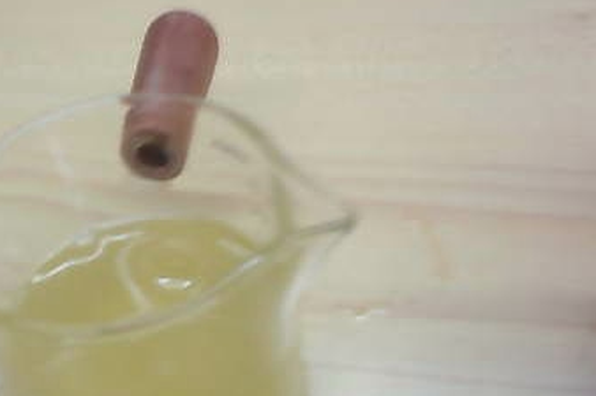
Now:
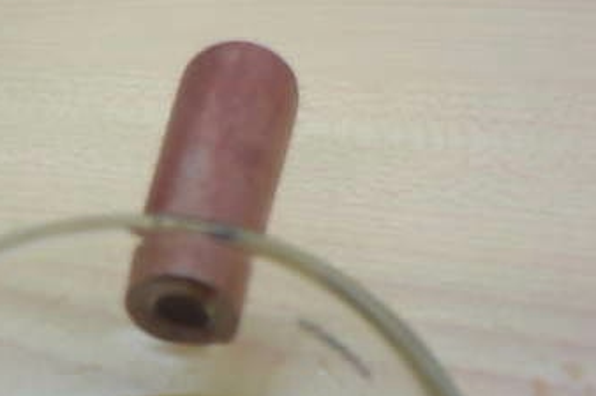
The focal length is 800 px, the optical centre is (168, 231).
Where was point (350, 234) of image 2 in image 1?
[295, 132]
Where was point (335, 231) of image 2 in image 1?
[285, 131]
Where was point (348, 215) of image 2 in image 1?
[294, 121]
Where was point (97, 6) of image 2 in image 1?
out of view
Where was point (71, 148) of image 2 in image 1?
[105, 93]
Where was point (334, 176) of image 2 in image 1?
[286, 98]
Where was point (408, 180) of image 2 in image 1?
[337, 97]
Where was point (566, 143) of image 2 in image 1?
[448, 66]
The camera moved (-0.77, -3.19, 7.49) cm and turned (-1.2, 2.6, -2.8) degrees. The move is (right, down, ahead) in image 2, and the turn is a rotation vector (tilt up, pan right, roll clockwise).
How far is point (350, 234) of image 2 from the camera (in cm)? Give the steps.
Same point in image 1: (295, 132)
Lens distortion: small
Without the rotation = (295, 132) rotated by (1.2, -2.6, 2.8) degrees = (263, 121)
Parallax in y = 121 - 234 = -113 px
Pixels from centre = 121 - 231 = -110 px
Depth = (focal length * move down - pixels from centre * move ahead) / parallax = (800 * (-3.19) - (-110) * 7.49) / (-113) = (-2552 - (-823.9)) / (-113) = -1728.1 / (-113) = 15.3 cm
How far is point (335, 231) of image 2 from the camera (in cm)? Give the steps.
Same point in image 1: (285, 131)
Lens distortion: small
Without the rotation = (285, 131) rotated by (1.2, -2.6, 2.8) degrees = (254, 120)
Parallax in y = 120 - 231 = -111 px
Pixels from centre = 120 - 231 = -111 px
Depth = (focal length * move down - pixels from centre * move ahead) / parallax = (800 * (-3.19) - (-111) * 7.49) / (-111) = (-2552 - (-831.39)) / (-111) = -1720.61 / (-111) = 15.5 cm
